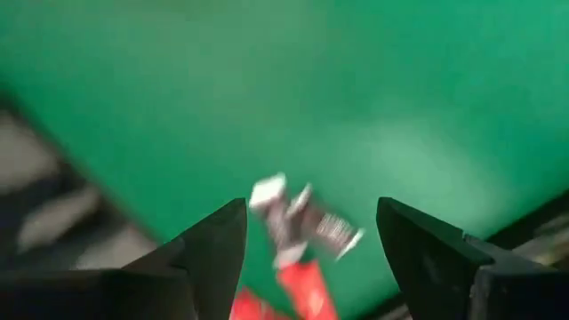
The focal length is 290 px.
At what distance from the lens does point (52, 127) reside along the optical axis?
0.299 m

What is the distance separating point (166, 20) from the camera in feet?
0.820

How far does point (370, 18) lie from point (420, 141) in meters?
0.110

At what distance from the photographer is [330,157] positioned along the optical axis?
0.263m

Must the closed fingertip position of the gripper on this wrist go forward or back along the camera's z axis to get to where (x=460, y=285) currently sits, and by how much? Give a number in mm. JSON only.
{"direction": "back", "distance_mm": 46}

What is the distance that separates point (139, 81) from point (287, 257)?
0.725 ft

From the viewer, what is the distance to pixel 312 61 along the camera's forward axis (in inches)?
9.51

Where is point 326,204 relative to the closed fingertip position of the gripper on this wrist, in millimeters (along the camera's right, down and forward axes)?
(25, 23, 166)

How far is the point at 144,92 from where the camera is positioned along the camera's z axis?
0.892ft

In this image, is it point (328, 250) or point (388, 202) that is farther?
point (328, 250)

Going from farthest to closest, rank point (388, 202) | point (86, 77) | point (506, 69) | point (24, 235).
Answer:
point (24, 235)
point (86, 77)
point (506, 69)
point (388, 202)

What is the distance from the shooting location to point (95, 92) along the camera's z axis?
28.0 centimetres

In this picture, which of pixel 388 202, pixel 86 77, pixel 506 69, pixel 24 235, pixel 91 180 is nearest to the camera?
pixel 388 202

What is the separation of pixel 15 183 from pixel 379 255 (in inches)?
15.91

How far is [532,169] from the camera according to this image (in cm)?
23.9

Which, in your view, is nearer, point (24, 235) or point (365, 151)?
point (365, 151)

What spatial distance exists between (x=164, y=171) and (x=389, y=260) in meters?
0.254

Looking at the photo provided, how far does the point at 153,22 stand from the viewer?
0.252 meters

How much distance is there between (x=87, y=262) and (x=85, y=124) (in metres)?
0.170

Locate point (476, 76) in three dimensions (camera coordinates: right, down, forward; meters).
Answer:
(0.148, -0.067, 0.226)

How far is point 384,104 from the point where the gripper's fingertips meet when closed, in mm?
164

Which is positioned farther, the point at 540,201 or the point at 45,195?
the point at 45,195

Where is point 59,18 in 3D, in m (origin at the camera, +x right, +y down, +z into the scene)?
(-0.213, -0.132, 0.264)

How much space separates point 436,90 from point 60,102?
0.356 m

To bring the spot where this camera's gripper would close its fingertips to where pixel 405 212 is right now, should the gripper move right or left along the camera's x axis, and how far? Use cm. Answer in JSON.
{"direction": "right", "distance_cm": 2.7}

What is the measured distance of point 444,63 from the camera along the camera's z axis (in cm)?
22.7

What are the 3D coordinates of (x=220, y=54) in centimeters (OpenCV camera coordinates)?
(-6.0, -9.3, 25.1)
